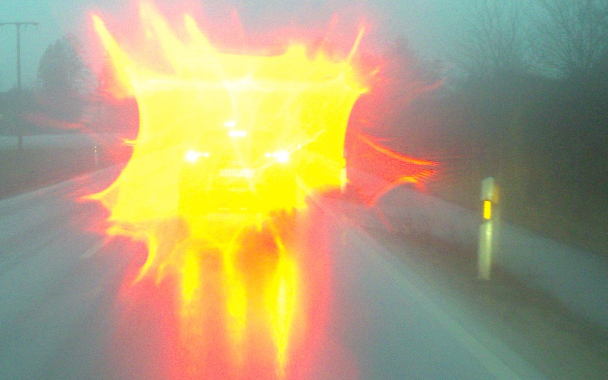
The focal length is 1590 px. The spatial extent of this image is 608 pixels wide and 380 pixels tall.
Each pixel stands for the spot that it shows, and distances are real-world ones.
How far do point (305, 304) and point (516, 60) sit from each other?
1499 inches

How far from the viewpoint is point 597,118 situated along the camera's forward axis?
3824cm

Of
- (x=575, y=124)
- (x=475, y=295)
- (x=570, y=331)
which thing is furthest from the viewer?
(x=575, y=124)

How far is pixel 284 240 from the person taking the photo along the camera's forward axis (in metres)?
22.6

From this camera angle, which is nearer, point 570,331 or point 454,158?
point 570,331

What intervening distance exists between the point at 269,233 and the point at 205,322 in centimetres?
154

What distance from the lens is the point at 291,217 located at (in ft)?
73.8

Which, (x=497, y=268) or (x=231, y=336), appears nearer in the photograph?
(x=497, y=268)

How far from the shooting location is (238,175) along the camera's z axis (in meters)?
22.5

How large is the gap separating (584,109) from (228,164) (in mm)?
21222

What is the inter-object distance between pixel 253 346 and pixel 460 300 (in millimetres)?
7702

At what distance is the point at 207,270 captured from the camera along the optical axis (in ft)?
73.4

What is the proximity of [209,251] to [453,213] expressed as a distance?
6.72 metres

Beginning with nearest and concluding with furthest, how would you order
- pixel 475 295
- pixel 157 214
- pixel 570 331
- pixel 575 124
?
1. pixel 570 331
2. pixel 475 295
3. pixel 157 214
4. pixel 575 124

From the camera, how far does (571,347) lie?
12.1 meters

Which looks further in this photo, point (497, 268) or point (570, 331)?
point (497, 268)

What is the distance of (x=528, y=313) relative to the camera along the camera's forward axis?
14.6 m

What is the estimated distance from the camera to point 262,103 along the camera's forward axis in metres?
22.6

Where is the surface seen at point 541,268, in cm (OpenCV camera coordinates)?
(243, 80, 1639)

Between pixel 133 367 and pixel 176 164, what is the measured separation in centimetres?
1244

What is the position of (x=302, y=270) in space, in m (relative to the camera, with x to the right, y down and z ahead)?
(-0.02, 1.14, 22.64)

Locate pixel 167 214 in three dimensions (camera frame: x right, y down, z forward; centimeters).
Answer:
(-194, 35, 2254)

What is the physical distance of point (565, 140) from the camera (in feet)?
127
